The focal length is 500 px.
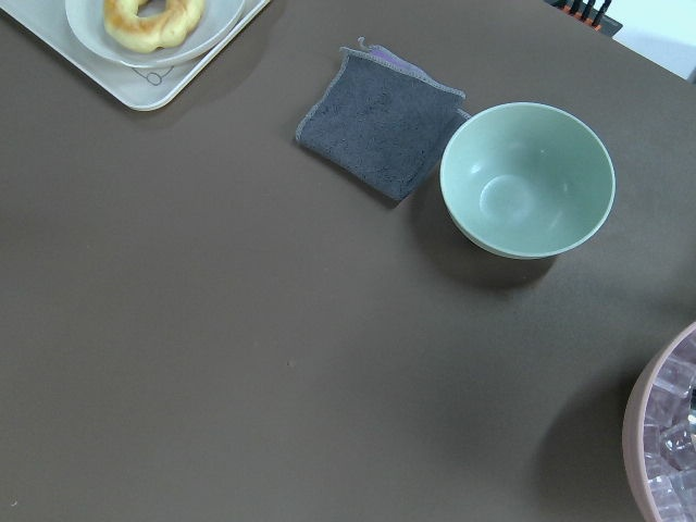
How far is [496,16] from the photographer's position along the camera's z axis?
1.668 ft

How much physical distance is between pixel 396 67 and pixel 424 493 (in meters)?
0.379

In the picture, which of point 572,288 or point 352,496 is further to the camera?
point 572,288

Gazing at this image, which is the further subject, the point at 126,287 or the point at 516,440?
the point at 126,287

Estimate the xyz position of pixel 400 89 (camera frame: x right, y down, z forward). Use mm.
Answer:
(49, -163, 482)

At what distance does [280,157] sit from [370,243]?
0.405ft

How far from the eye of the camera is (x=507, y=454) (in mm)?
389

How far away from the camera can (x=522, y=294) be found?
0.424 m

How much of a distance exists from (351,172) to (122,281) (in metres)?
0.232

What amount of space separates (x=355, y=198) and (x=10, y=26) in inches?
17.58

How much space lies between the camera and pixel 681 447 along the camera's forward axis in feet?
1.060

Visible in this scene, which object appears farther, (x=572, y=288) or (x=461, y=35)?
(x=461, y=35)

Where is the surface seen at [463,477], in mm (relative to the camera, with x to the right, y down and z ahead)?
(88, 168, 386)

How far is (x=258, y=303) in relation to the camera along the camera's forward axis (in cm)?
44.1

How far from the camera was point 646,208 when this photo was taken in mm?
436

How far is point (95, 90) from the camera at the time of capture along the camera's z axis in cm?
52.3

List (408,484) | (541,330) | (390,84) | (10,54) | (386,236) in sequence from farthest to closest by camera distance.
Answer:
(10,54) > (390,84) > (386,236) > (541,330) > (408,484)

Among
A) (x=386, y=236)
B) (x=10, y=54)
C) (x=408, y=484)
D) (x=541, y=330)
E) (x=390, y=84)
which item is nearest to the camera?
(x=408, y=484)

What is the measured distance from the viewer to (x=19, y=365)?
0.442m

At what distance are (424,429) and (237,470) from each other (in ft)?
0.501

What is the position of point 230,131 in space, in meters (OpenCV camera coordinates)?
(-0.117, -0.126, 0.495)

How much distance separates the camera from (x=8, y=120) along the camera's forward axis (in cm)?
52.1

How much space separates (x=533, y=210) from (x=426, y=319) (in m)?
0.131
